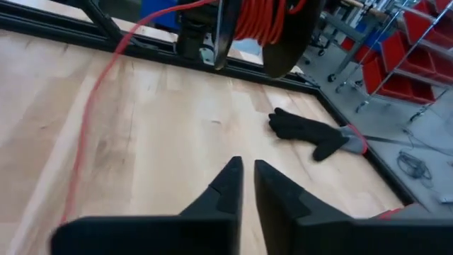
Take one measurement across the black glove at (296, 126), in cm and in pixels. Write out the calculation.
Actual span ≈ 13.6 cm
Edges: (275, 113), (335, 150)
Span in the image = √((335 - 275)² + (150 - 113)²) = 70 px
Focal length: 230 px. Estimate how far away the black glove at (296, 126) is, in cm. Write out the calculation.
Distance from the camera = focal length · actual span / span in the image = 230 · 13.6 / 70 = 44.7 cm
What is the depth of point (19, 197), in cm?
21.0
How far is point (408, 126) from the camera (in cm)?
299.6
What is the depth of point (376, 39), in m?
2.74
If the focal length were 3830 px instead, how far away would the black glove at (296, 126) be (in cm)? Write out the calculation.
Distance from the camera = focal length · actual span / span in the image = 3830 · 13.6 / 70 = 744.1 cm
